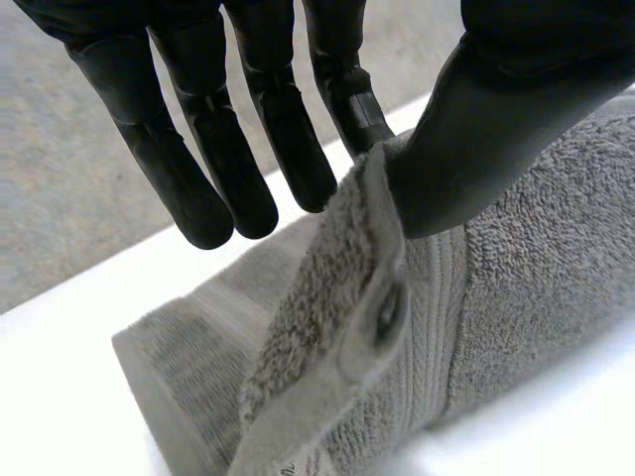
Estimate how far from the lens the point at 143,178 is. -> 59.4 cm
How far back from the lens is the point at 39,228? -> 53.0 cm
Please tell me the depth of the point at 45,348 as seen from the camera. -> 43.3 cm
